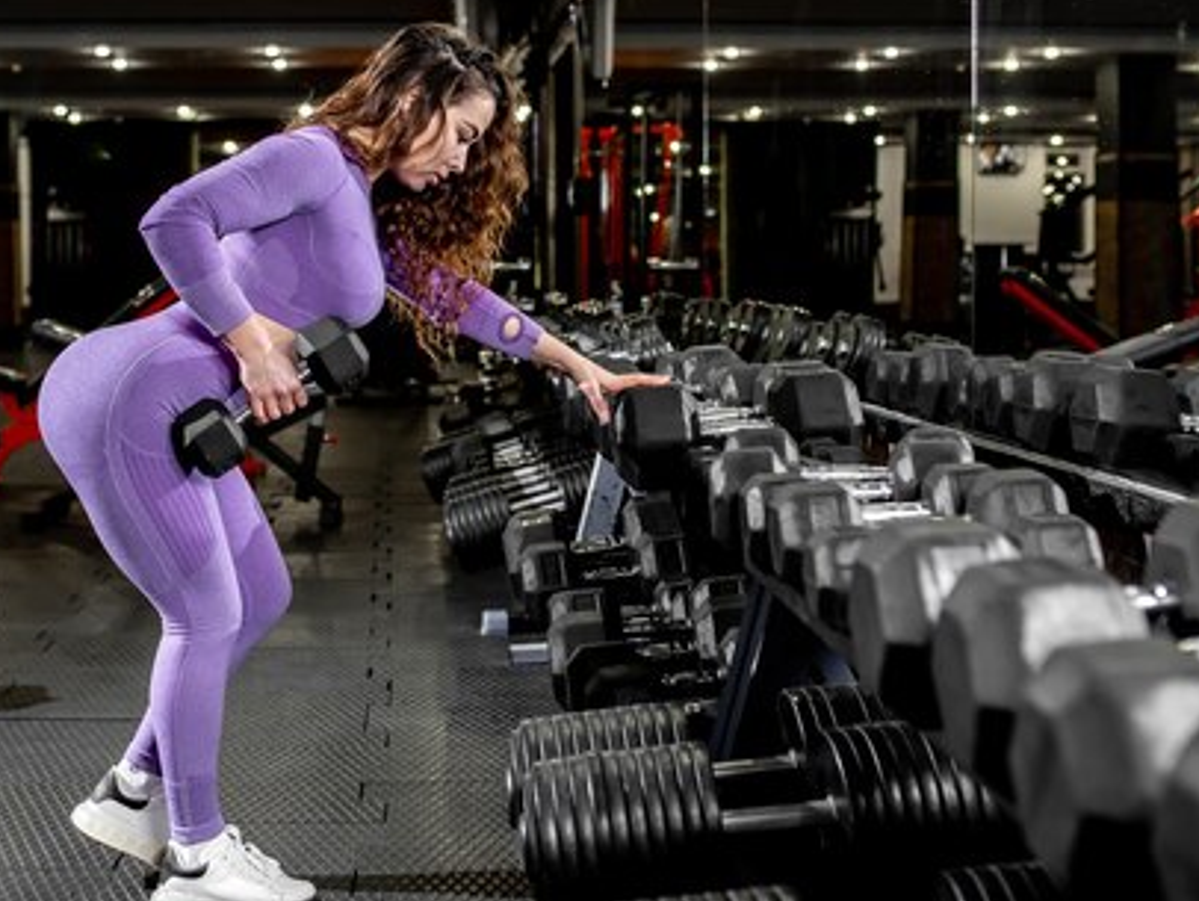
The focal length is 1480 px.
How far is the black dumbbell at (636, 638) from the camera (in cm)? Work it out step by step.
Opposite edges: (546, 646), (738, 629)
Physical span ≈ 30.9 cm
Span in the image = √((738 − 546)² + (646 − 629)²) = 193 px
Depth = focal length × physical span / span in the image = 1480 × 30.9 / 193 = 237.0 cm
